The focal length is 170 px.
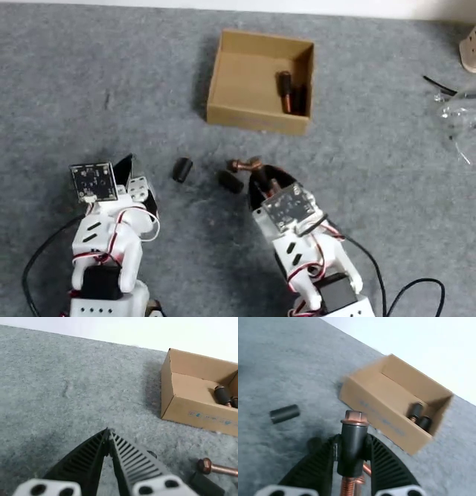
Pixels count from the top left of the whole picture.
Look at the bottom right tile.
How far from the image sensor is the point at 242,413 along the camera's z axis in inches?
8.41

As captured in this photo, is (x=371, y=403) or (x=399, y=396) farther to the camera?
(x=399, y=396)

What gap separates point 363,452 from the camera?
122 millimetres

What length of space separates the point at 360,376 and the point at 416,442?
143mm

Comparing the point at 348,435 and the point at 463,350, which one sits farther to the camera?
the point at 463,350

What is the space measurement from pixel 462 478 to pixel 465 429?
0.397 feet

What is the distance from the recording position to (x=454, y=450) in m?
0.285

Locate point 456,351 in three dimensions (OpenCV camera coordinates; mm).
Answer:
(213, -125, 378)

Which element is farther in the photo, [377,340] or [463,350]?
[377,340]

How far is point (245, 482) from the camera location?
164mm

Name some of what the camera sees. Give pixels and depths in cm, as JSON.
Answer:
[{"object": "cardboard box", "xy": [379, 410], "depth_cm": 24.3}, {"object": "sleeved bolt", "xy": [352, 429], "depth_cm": 11.8}]

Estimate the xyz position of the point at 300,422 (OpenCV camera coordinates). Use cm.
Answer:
(-8.4, 2.1, 23.1)

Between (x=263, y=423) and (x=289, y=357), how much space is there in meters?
0.161

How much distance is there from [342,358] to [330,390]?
0.388ft

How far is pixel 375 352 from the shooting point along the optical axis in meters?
0.459

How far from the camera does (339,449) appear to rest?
4.60 inches

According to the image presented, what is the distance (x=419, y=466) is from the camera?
24.1 centimetres

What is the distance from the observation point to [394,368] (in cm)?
36.1
